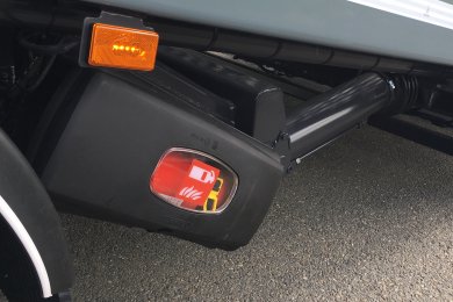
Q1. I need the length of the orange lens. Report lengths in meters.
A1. 0.10 m

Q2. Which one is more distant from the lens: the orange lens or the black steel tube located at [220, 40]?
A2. the black steel tube

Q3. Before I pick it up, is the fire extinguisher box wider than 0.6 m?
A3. no

